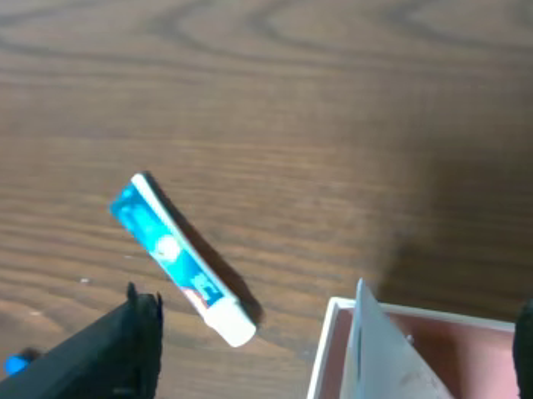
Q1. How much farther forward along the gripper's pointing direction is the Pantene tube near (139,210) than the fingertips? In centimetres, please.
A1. About 21.4 cm.

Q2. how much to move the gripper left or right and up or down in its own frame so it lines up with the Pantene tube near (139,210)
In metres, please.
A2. 0.135 m to the left and 0.101 m down.

